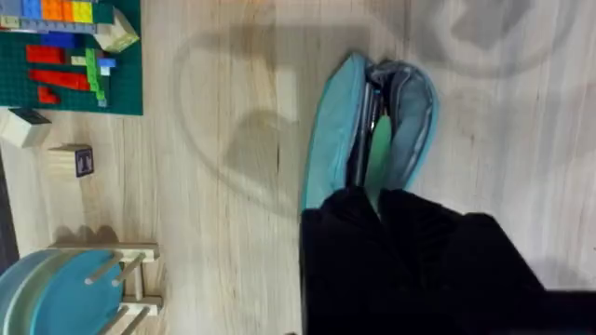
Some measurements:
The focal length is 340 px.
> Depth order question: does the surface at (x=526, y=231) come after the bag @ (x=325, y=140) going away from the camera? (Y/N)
Y.
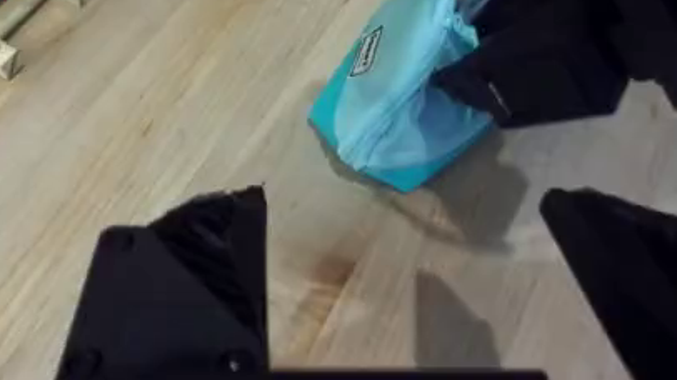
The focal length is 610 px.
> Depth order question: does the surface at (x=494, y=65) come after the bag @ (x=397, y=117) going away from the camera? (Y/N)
N.
